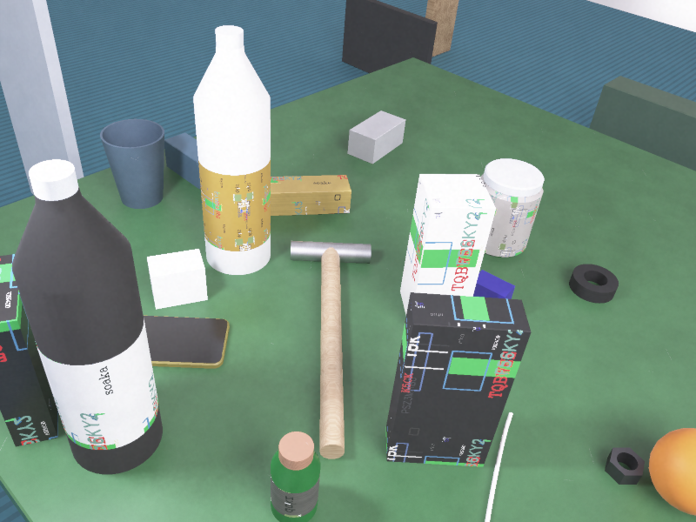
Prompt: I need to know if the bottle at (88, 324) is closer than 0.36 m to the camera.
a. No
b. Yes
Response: a. No

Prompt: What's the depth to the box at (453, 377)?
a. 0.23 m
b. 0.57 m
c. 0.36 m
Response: b. 0.57 m

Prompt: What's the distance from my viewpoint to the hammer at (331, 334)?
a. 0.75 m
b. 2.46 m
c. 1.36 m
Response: a. 0.75 m

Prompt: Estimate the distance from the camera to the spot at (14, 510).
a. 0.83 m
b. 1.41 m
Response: b. 1.41 m

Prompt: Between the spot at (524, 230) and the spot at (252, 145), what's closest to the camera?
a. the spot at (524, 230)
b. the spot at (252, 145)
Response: b. the spot at (252, 145)

